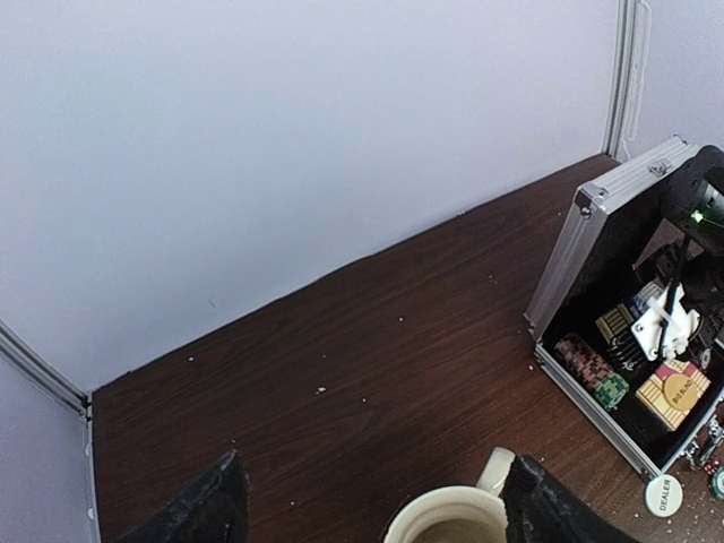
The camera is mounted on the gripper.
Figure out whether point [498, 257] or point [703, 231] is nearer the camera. point [703, 231]
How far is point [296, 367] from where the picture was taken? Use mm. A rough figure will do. around 475 mm
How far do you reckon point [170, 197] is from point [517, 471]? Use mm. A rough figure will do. around 455 mm
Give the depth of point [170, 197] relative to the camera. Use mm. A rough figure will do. around 409 mm
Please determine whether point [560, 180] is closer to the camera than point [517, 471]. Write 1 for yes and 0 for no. 0
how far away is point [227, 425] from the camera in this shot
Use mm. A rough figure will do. around 429 mm
